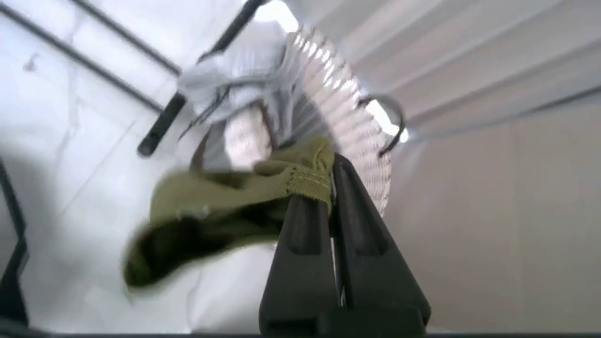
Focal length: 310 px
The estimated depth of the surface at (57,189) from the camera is 70.5 centimetres.
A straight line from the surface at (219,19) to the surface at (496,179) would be 113.7 centimetres long.
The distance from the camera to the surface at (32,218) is 66.8 centimetres.
